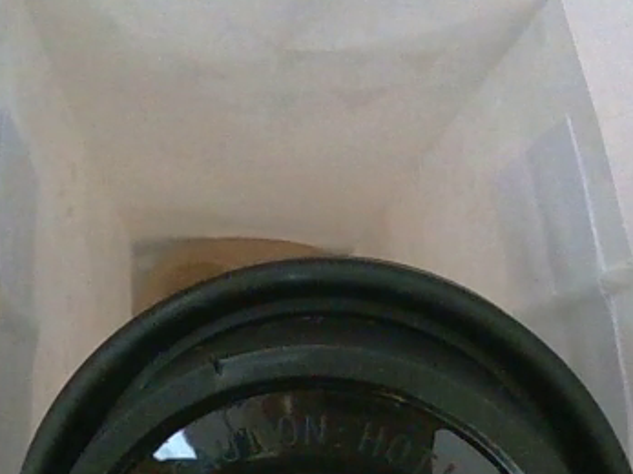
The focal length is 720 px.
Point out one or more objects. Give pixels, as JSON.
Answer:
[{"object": "patterned paper bag", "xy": [265, 97]}]

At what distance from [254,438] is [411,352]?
2.0 centimetres

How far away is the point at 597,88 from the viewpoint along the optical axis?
46.5 cm

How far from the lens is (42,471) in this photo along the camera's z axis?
88mm

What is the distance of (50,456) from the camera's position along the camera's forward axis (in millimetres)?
88

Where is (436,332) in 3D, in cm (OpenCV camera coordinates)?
(1.5, 1.2, 8.9)

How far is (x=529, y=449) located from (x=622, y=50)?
18.12 inches

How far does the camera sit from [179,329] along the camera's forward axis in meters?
0.089

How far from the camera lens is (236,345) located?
0.263 feet

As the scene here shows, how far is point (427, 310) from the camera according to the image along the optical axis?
0.089m

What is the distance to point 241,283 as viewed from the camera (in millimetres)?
88

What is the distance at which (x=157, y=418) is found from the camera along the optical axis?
2.98 inches

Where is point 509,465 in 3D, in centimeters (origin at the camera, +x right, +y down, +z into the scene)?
(2.1, 2.5, 7.5)
